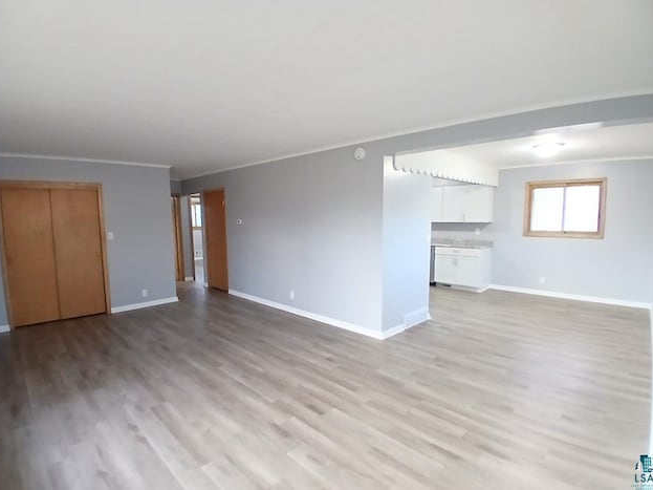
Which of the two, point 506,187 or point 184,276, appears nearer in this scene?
point 506,187

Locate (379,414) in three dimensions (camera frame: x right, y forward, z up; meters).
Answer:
(0.41, 2.56, -1.30)

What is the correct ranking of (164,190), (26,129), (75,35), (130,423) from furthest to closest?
(164,190)
(26,129)
(130,423)
(75,35)

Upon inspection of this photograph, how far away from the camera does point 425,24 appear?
159cm

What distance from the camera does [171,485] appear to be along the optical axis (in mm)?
1905

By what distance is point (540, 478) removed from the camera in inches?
75.4

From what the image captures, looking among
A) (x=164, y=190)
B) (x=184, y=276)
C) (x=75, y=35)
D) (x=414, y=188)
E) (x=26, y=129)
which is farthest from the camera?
(x=184, y=276)

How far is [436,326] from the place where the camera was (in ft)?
14.9

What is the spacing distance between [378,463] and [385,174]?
2.87 metres

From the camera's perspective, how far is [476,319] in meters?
4.84

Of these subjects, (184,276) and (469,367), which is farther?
(184,276)

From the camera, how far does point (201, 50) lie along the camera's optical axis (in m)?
1.82

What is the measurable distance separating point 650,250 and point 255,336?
6.11 m

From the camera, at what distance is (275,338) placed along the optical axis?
418cm

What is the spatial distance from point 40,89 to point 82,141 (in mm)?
1761

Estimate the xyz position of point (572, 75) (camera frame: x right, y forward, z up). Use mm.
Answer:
(1558, 2108, 1073)

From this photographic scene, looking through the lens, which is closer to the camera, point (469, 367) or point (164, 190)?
point (469, 367)

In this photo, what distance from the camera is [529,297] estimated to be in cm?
608

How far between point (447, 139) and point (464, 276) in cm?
400

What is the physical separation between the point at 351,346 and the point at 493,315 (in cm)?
251

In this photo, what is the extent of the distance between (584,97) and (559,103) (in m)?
0.17

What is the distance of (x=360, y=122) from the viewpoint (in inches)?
128

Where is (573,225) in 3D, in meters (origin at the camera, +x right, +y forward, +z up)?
(4.40, 5.93, 0.35)
